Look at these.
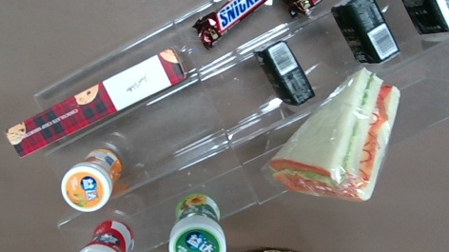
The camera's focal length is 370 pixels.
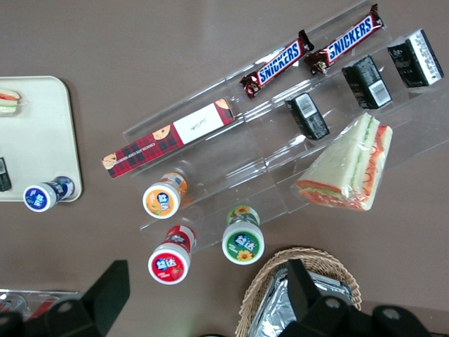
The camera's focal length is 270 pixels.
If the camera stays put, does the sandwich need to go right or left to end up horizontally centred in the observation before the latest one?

Left

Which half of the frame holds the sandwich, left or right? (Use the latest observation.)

Right

